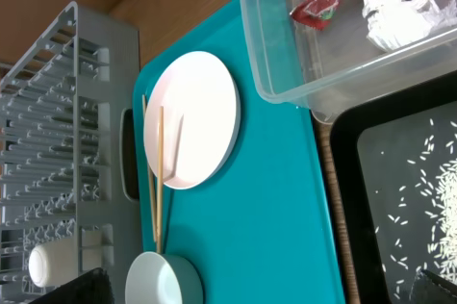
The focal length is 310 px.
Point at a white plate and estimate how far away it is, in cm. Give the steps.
Location: (195, 92)
Opposite edges: (180, 189), (203, 52)
Apparent span = √((203 - 180)² + (189 - 52)²) = 139 px
Physical span ≈ 18.5 cm
Distance = focal length × physical span / apparent span = 310 × 18.5 / 139 = 41.3 cm
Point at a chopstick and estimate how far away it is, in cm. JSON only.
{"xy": [150, 173], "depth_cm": 47.8}
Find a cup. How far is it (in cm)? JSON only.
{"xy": [163, 280], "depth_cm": 45.0}
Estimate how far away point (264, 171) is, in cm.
36.0
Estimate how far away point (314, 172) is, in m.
0.320
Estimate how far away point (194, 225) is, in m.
0.422
